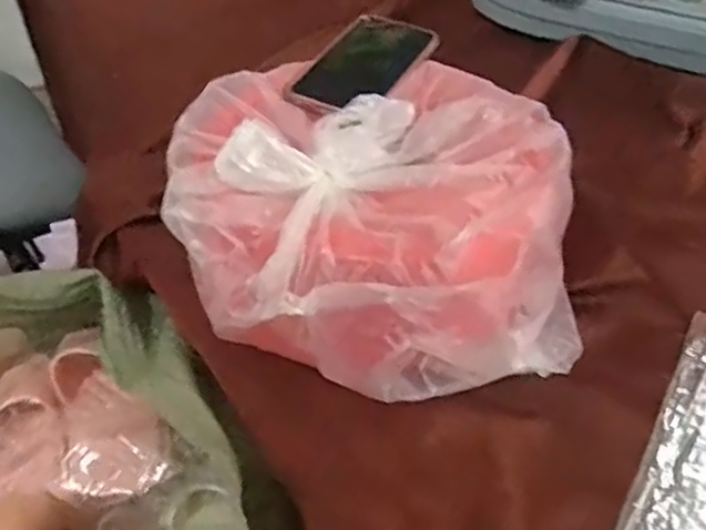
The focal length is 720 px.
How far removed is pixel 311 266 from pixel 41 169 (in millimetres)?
868

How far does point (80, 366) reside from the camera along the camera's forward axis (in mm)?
671

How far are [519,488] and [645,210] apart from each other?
0.317 m

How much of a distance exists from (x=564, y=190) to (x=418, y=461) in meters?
0.222

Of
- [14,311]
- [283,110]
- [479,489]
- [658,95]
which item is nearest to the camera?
[479,489]

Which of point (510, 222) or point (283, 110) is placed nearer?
point (510, 222)

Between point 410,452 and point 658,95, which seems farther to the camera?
point 658,95

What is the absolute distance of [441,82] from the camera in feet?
1.973

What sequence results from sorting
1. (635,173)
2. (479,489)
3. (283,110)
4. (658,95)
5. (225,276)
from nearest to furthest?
(225,276), (479,489), (283,110), (635,173), (658,95)

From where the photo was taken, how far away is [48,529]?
494 mm

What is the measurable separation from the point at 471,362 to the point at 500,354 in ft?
0.069

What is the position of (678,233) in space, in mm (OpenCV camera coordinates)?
(292, -28, 649)

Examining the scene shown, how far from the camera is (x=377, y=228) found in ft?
1.483

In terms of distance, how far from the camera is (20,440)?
1.964 feet

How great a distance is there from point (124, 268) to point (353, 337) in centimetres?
29.3

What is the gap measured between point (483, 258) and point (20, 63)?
1.623 meters

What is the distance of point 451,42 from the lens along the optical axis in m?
0.916

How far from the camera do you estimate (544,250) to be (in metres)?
0.495

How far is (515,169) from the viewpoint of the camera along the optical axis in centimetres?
51.2

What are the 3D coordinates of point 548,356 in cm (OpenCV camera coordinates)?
(14.1, 6.6, 52.5)

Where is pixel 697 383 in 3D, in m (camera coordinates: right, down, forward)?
(0.237, 0.081, 0.498)

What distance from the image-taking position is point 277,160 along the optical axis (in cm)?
46.7

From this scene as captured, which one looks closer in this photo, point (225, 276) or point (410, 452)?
point (225, 276)
